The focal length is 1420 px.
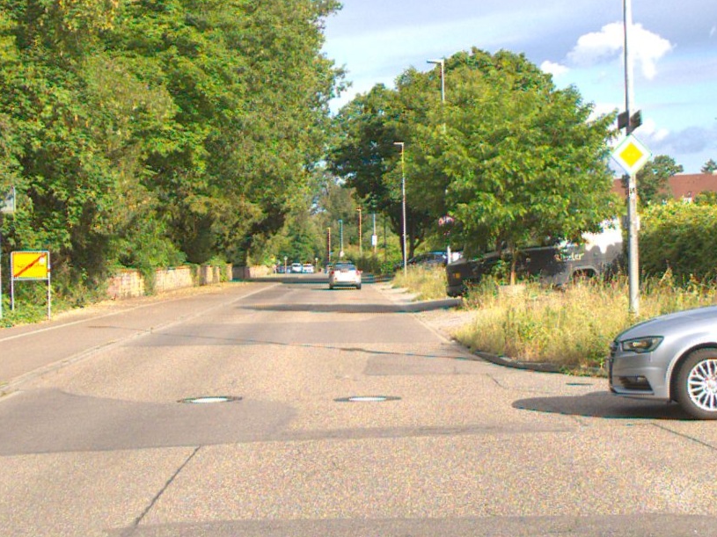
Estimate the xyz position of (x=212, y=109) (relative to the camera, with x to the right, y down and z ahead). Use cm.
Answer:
(-575, -596, 5574)

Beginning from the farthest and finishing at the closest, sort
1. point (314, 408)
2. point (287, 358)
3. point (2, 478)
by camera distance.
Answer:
point (287, 358), point (314, 408), point (2, 478)

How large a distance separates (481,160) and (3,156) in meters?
12.7

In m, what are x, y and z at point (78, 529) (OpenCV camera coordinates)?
(-1.58, 1.40, 8.00)

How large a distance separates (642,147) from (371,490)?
11.4m

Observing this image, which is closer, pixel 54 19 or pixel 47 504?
pixel 47 504

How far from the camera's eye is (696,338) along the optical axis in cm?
1265

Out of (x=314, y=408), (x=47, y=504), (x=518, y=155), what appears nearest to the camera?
(x=47, y=504)

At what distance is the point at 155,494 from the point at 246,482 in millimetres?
610

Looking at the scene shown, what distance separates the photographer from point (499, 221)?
3879cm

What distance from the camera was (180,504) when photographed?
8.55m

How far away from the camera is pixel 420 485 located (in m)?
9.05

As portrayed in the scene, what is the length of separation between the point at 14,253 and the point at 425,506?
30698mm

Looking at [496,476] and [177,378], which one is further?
[177,378]

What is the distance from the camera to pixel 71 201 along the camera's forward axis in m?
39.6

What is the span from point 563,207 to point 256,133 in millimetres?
30582

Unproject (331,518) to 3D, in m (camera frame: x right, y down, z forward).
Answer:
(-0.16, 1.34, 8.00)

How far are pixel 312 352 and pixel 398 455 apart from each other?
13798mm

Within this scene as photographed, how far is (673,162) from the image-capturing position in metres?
19.4

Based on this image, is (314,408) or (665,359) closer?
(665,359)

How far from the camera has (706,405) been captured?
12673 mm

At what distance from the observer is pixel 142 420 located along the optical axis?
46.3ft

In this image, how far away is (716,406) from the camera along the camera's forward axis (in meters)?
12.7
